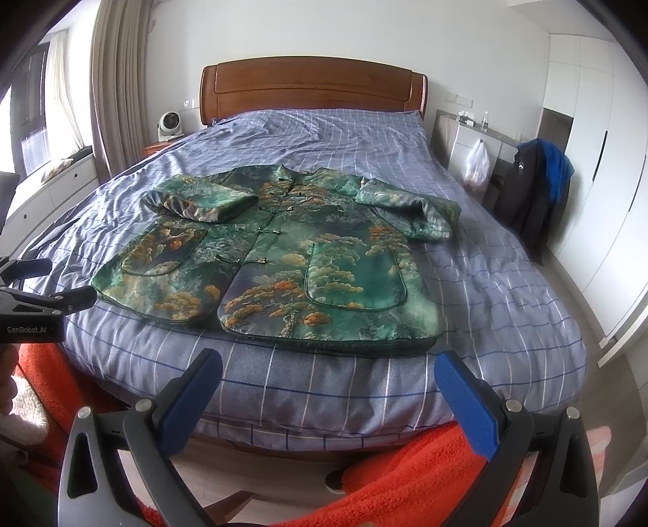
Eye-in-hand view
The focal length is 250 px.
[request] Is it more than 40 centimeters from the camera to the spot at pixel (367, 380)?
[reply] no
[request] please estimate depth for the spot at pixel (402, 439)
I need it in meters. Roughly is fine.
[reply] Close to 0.27 meters.
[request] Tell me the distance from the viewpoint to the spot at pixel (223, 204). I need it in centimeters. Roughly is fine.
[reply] That's 46 centimeters.
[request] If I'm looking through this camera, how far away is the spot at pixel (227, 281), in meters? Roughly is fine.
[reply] The camera is 0.32 meters from the spot at pixel (227, 281).
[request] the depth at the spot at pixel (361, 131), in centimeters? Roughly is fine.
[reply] Roughly 147 centimeters from the viewpoint.
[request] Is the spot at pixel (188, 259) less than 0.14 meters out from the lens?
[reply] no
